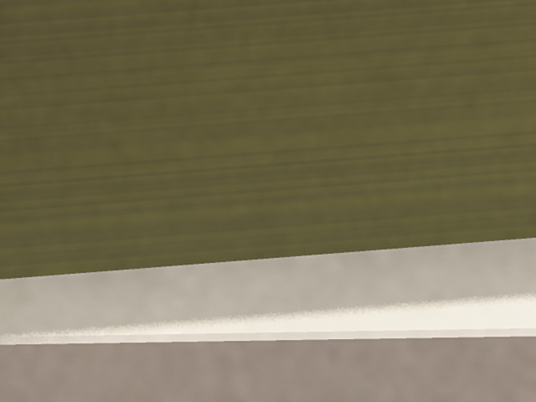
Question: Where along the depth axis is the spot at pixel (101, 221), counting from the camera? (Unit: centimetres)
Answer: 67.8 centimeters.

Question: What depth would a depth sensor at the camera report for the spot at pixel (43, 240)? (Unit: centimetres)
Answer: 67.9 centimeters.

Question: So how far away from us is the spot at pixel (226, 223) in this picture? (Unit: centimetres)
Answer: 68.1 centimeters.

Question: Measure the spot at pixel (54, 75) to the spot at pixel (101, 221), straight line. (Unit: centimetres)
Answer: 5.8 centimeters.

